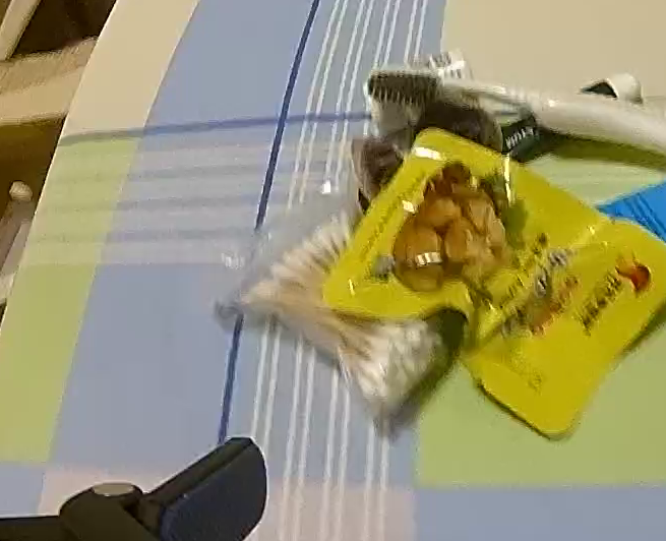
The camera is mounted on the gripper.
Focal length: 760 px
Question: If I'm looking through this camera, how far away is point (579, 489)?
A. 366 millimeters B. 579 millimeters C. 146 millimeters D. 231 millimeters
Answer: D

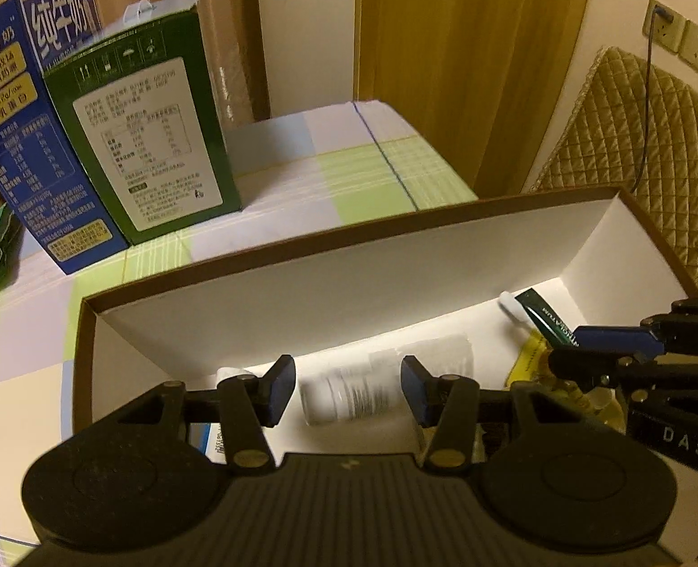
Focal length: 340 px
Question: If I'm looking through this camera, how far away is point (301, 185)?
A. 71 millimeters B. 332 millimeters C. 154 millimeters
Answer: B

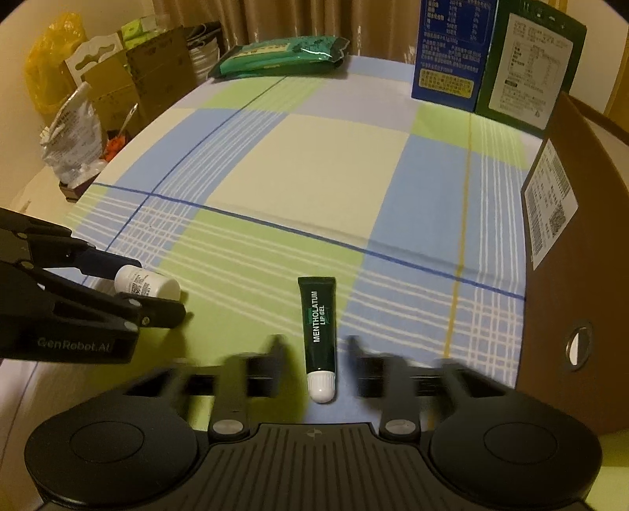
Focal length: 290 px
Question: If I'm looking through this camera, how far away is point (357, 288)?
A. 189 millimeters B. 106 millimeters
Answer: A

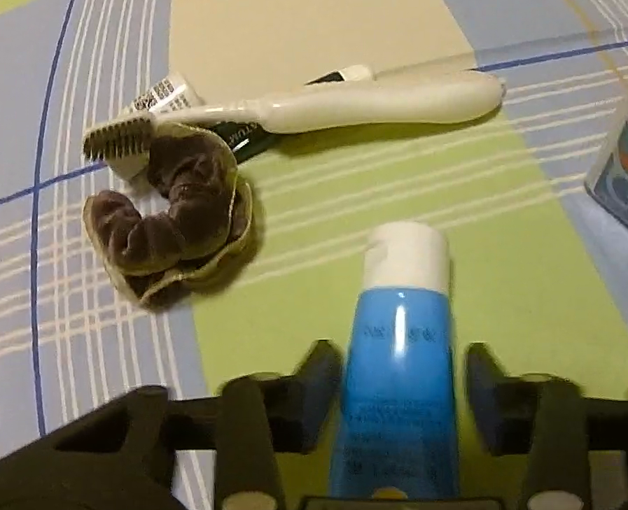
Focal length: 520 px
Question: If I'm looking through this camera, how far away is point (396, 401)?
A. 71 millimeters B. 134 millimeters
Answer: B

